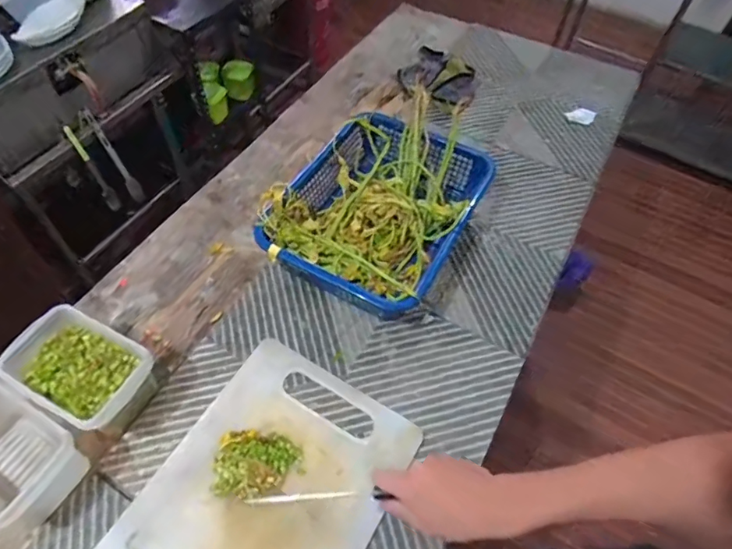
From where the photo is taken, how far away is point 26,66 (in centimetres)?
122.0

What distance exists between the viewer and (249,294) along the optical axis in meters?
0.732

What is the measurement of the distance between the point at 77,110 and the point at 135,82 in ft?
1.223

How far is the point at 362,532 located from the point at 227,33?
1983 millimetres

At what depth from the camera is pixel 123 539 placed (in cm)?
54.7

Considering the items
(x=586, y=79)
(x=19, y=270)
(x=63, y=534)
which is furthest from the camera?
(x=19, y=270)

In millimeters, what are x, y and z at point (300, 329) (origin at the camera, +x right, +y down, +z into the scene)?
(-93, 77, 704)

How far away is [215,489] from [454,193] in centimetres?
57.7

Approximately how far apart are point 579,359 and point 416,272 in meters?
0.250

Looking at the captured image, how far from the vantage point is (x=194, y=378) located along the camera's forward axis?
0.657m

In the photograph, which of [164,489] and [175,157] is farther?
[175,157]

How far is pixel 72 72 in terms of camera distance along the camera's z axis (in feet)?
3.911

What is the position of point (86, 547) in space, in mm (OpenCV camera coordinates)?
(-307, 299, 549)

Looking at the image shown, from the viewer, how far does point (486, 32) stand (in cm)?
109.9

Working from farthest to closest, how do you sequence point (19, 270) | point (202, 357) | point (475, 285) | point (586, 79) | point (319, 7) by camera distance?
point (319, 7) → point (19, 270) → point (586, 79) → point (475, 285) → point (202, 357)

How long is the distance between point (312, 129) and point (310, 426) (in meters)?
0.567

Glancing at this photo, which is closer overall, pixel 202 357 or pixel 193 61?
pixel 202 357

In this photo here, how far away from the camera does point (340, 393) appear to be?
0.654m

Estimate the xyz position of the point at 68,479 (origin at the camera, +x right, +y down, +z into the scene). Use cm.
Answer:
(-34.7, 23.8, 58.0)

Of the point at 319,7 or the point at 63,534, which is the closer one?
the point at 63,534

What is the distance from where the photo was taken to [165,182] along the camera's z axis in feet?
5.865

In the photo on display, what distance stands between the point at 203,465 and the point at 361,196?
445 mm

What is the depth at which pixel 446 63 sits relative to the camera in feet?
3.335
